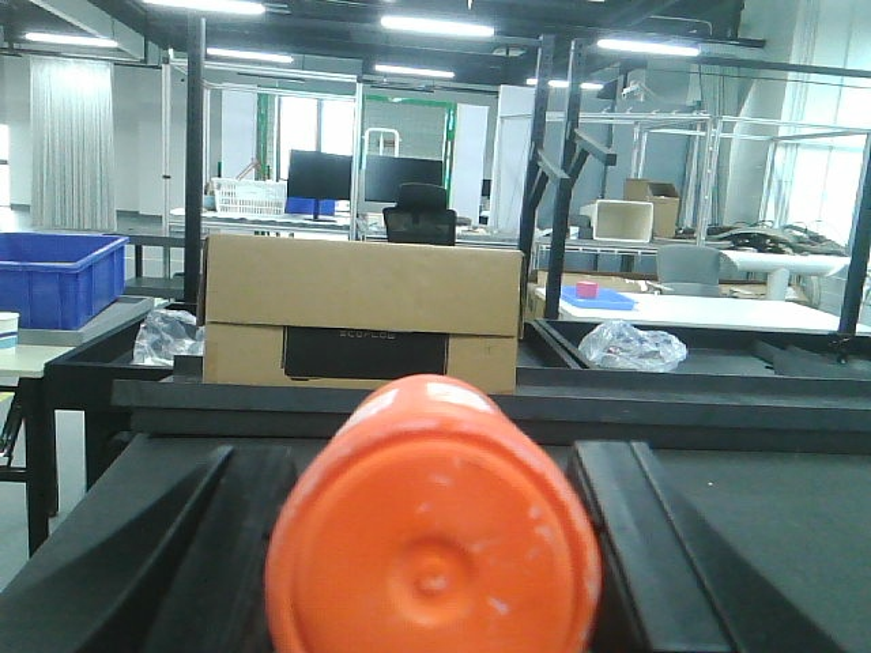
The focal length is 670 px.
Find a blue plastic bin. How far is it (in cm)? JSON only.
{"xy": [55, 279], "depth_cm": 145.7}
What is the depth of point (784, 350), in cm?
200.9
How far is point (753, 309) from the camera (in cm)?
250.8
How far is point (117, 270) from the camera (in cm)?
173.6
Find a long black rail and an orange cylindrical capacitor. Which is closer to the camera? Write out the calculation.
Long black rail: pixel (681, 406), depth ~ 101.9 cm
Orange cylindrical capacitor: pixel (433, 538), depth ~ 8.1 cm
Comparison: 8.1 < 101.9
Closer to the camera: orange cylindrical capacitor
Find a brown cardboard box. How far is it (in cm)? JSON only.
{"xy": [361, 306], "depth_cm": 97.5}
